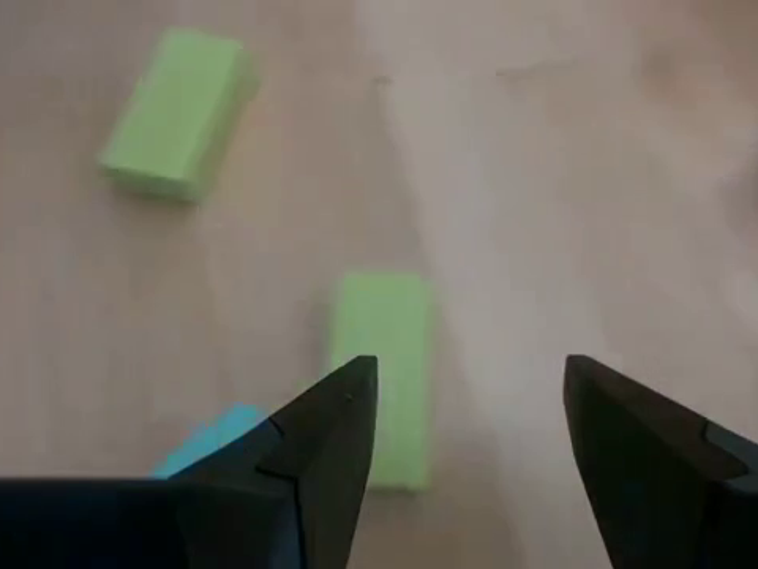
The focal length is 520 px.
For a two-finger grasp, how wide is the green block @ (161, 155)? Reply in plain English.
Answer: The span of the green block @ (161, 155) from edge to edge is 0.034 m.
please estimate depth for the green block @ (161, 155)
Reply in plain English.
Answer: Along the camera's viewing axis, the green block @ (161, 155) is 0.166 m out.
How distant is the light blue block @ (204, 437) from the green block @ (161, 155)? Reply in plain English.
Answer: The green block @ (161, 155) and the light blue block @ (204, 437) sit about 0.092 m from each other.
